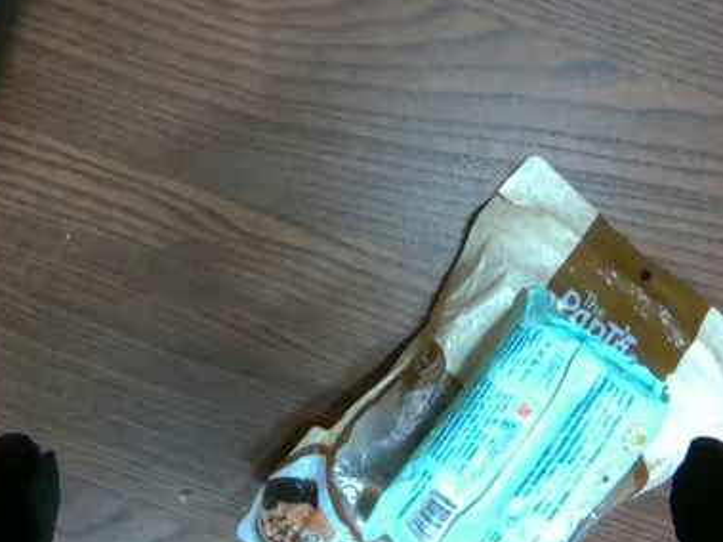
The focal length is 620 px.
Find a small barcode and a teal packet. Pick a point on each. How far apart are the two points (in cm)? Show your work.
Small barcode: at (437, 510), depth ~ 25.5 cm
Teal packet: at (529, 451), depth ~ 25.1 cm
Gap in the image plane ~ 4.5 cm
Depth gap = 25.5 - 25.1 = 0.4 cm
Total distance = sqrt(gap in the image plane**2 + depth gap**2) = sqrt(4.5**2 + 0.4**2) = 4.5 cm
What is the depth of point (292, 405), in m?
0.30
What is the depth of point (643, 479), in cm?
28.3
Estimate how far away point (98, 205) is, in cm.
29.7
